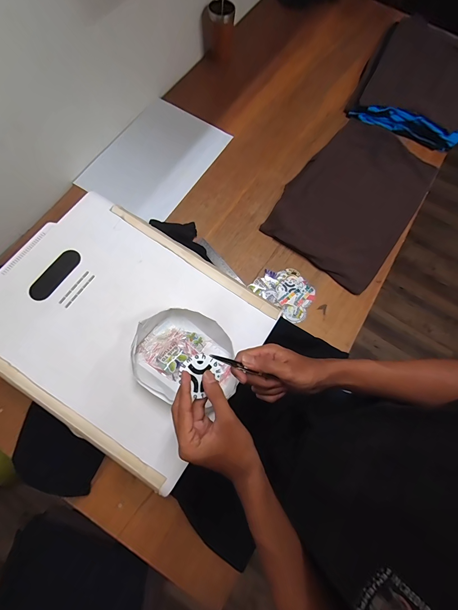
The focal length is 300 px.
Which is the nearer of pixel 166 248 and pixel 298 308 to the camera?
pixel 166 248

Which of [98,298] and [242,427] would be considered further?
[98,298]

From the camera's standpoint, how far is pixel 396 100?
4.178 feet

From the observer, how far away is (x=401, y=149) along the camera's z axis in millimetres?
956

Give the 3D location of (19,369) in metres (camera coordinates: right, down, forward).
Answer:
(-0.380, 0.118, 0.542)

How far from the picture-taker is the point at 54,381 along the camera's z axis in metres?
0.538

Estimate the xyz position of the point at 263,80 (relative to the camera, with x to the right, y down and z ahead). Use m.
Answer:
(0.121, -0.794, 1.052)

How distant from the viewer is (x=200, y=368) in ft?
1.267

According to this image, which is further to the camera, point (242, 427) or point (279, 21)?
point (279, 21)

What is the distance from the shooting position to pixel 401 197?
0.921m

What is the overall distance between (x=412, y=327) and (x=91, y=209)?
1.685 metres

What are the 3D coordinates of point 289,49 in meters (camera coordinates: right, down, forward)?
(0.213, -0.909, 1.059)

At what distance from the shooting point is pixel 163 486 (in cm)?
50.5

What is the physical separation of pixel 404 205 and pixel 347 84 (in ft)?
1.578

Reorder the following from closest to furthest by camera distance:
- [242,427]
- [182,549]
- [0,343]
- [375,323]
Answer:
[242,427] < [0,343] < [182,549] < [375,323]

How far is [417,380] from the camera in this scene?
41.7cm

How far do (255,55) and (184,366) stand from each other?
1188 millimetres

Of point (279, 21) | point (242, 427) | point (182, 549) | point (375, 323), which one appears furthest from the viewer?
point (375, 323)

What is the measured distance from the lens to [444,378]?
41.2 centimetres

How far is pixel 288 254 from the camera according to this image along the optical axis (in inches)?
32.84

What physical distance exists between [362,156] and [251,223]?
1.402ft

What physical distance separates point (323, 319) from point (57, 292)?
62.5cm

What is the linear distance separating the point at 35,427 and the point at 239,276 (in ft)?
1.969
